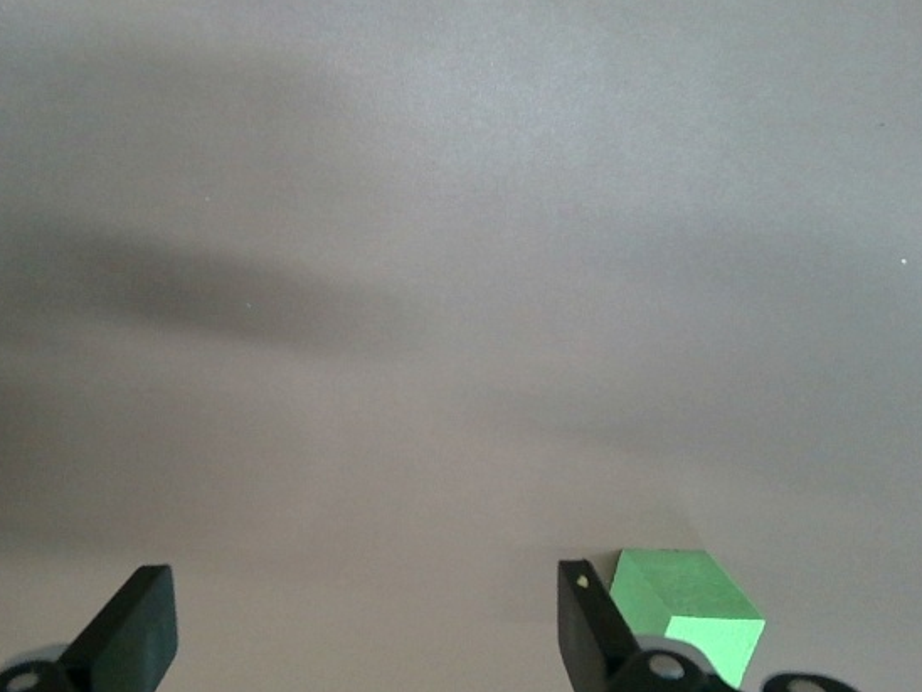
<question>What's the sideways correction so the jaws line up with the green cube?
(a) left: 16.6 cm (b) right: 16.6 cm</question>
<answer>(b)</answer>
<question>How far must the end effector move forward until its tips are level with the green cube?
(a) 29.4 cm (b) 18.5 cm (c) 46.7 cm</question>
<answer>(b)</answer>
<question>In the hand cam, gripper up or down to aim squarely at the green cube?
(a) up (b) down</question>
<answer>(b)</answer>
